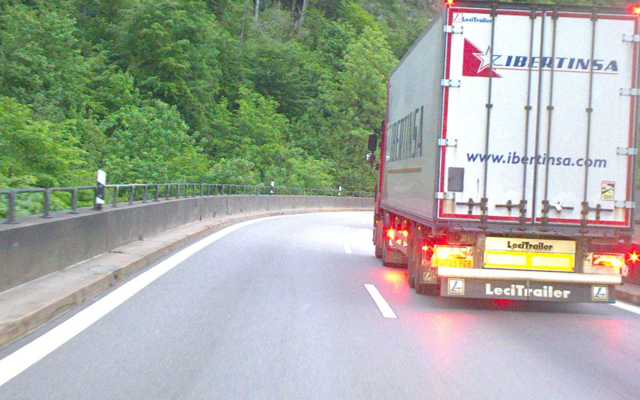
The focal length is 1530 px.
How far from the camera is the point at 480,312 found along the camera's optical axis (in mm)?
19351

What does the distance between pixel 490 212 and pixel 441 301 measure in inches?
130

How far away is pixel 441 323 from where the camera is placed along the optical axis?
17977 mm

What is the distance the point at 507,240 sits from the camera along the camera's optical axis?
72.9ft

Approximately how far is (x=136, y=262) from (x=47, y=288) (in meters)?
5.75

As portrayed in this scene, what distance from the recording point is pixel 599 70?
18.6m

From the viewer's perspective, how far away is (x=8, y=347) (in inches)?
518

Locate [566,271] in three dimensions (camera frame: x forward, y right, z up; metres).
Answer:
(18.87, 3.04, -0.88)

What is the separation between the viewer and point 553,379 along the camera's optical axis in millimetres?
12691

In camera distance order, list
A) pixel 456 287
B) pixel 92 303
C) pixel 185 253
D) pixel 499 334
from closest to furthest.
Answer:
pixel 499 334 < pixel 92 303 < pixel 456 287 < pixel 185 253

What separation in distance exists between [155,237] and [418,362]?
1804cm

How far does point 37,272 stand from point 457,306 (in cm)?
569

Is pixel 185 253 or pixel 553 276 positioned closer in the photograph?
pixel 553 276

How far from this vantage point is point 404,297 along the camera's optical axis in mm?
21895

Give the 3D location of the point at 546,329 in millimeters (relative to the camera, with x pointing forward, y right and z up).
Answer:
(17939, 2653, -1511)

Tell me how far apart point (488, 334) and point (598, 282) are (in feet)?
8.25

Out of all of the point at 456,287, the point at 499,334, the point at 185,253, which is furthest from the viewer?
the point at 185,253

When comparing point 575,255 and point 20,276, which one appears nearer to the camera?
point 20,276

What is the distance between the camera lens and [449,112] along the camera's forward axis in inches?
739

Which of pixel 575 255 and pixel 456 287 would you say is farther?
pixel 456 287

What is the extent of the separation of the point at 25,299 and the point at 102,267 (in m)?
5.76

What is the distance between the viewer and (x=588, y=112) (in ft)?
61.1

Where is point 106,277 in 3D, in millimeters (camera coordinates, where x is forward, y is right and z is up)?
(20352, -2836, -1020)
